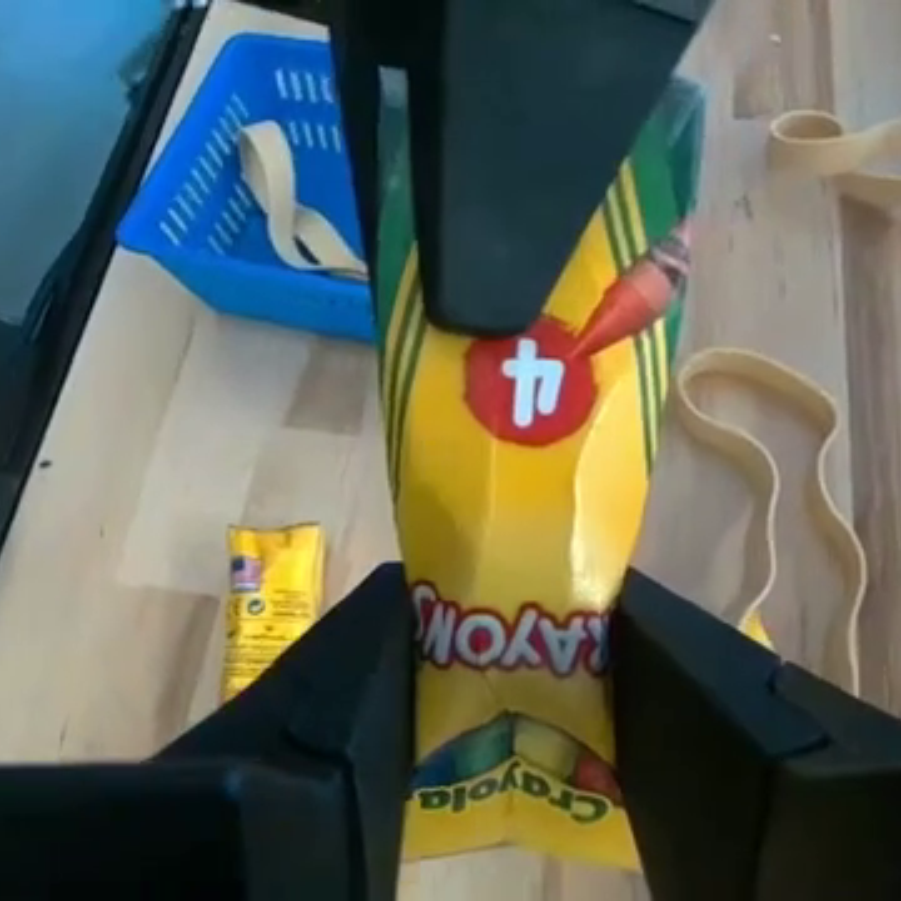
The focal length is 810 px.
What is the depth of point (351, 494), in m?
0.309
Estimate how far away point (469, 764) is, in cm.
9.4
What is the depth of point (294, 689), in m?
0.069
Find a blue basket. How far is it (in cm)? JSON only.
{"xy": [196, 221], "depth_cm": 33.2}
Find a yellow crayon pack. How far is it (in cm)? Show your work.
Position in the image: (516, 461)
Edge pixels: (388, 458), (648, 480)
Size in pixels = √((648 - 388)² + (480 - 458)²) = 261 px
Actual size ≈ 2.9 cm
Distance from the camera = focal length × actual size / size in pixels = 810 × 2.9 / 261 = 9.0 cm
